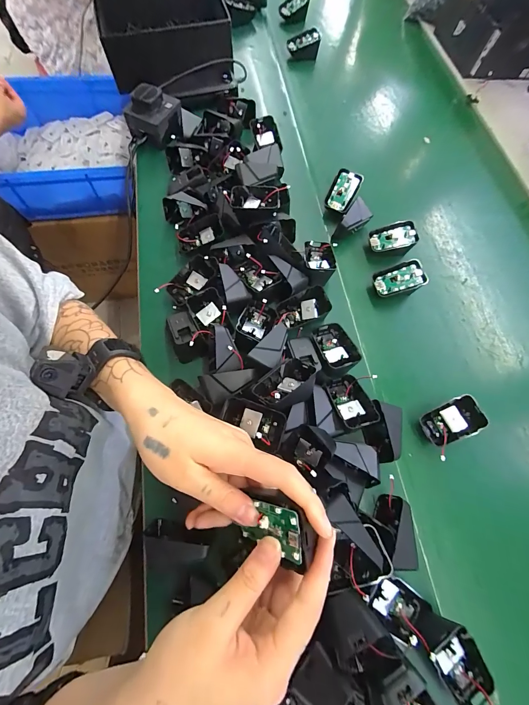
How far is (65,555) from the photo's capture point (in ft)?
0.781

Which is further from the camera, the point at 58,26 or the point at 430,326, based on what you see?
the point at 58,26

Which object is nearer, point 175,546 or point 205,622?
point 205,622

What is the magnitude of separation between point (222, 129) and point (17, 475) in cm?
59.5

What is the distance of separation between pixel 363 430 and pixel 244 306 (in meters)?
0.220

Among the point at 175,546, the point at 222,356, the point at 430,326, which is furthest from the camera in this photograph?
the point at 430,326

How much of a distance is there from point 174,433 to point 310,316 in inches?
10.22

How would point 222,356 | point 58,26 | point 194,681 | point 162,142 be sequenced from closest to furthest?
point 194,681 → point 222,356 → point 162,142 → point 58,26

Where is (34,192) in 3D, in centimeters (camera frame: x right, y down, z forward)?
(-58.6, -40.9, 78.6)

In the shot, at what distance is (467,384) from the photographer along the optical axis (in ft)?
1.407

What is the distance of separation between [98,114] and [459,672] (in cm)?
140.3

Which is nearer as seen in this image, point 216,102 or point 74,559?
point 74,559

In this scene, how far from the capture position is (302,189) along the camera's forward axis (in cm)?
64.3

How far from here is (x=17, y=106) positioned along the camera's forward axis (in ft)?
2.360

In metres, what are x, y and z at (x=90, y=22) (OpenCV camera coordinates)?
(-0.492, -0.931, 0.869)

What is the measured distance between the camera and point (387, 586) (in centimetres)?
30.4

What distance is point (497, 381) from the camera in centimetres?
42.9

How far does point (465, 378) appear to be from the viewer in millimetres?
433

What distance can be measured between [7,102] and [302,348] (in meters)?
0.907

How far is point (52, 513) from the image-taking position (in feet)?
0.735

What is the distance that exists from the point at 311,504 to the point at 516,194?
2.592 feet

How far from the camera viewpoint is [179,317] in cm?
40.6

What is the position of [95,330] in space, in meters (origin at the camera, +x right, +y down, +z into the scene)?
(-0.168, -0.022, 0.307)
